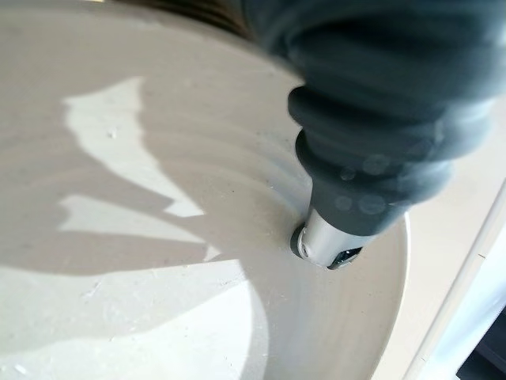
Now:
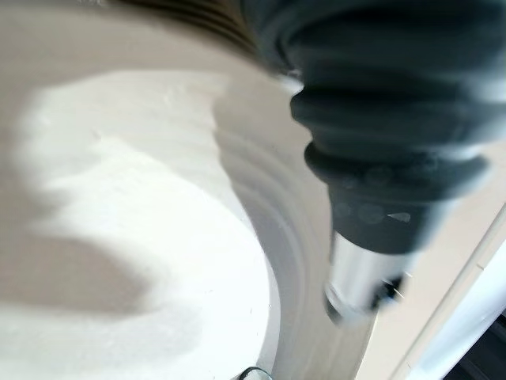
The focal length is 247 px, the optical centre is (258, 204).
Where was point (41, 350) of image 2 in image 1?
out of view
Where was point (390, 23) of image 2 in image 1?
on the gripper
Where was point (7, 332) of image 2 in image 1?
out of view
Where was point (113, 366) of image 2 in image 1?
out of view
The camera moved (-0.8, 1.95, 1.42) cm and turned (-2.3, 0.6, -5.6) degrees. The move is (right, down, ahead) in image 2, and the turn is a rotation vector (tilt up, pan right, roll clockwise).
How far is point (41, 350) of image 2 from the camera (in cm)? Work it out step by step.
Match in image 1: out of view, so can't triangulate
Depth ≈ 10.6 cm
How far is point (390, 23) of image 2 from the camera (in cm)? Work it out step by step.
Match in image 1: it moves with the camera, so can't triangulate
Depth ≈ 6.0 cm
